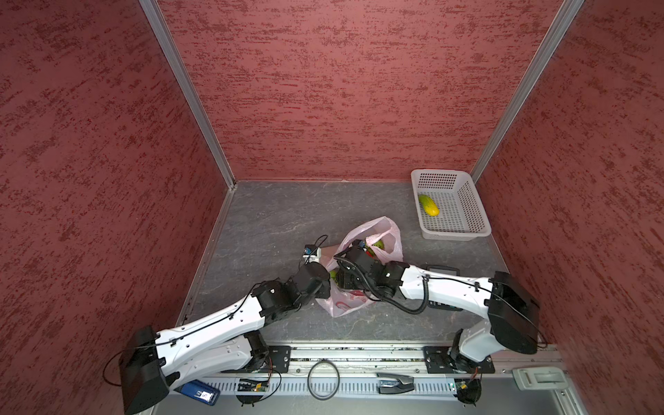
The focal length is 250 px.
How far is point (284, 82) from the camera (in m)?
0.889
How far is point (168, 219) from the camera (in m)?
0.819
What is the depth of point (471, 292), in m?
0.472
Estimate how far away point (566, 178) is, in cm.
75.2
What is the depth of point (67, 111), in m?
0.517
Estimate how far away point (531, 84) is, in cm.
89.0
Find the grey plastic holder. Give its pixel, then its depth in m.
(526, 378), 0.697 m
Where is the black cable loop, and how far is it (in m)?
(316, 363), 0.736 m
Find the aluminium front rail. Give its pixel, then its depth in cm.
(311, 369), 72.4 cm
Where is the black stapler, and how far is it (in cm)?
(388, 383), 69.9 cm
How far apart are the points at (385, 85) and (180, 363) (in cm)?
95.5
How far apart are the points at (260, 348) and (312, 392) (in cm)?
19.6
